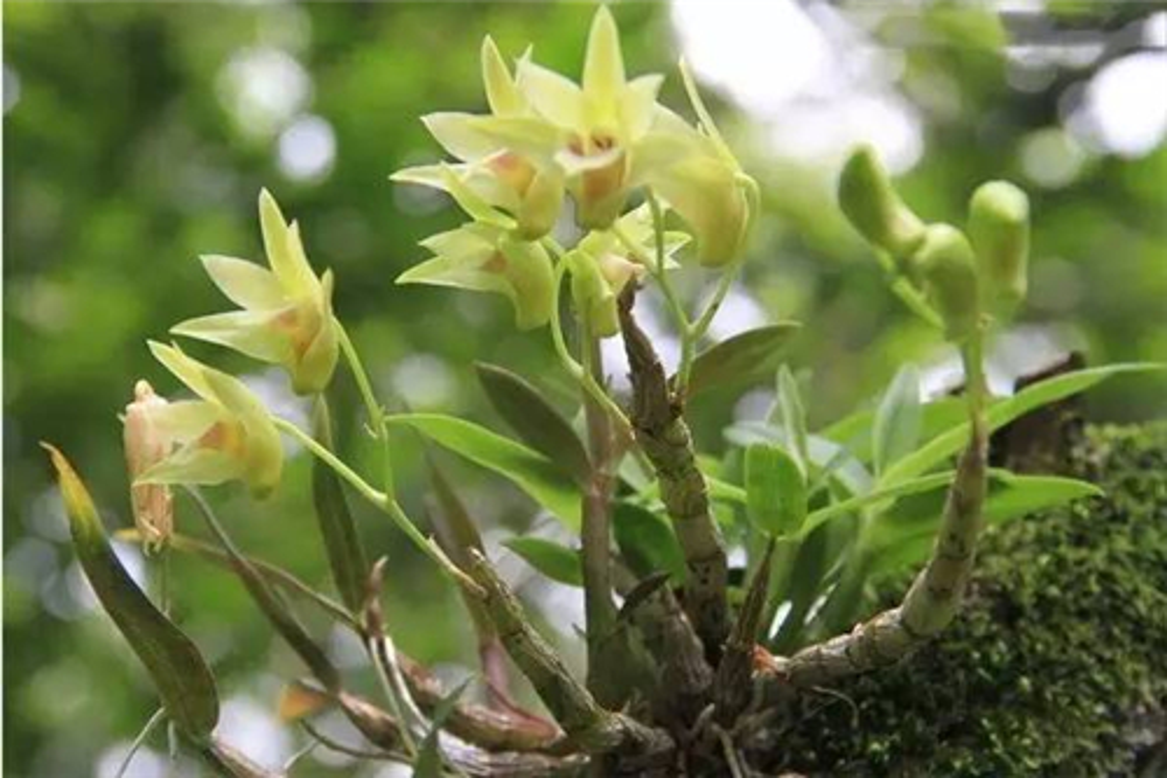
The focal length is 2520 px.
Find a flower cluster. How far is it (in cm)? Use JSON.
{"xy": [222, 398], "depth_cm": 42.1}
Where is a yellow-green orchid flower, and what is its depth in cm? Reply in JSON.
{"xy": [589, 122], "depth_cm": 39.1}
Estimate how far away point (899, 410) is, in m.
0.531
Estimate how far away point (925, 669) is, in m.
0.496
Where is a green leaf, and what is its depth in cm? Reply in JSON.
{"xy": [141, 615], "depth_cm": 42.4}
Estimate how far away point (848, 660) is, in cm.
44.0
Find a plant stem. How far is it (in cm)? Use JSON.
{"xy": [598, 524], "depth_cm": 48.0}
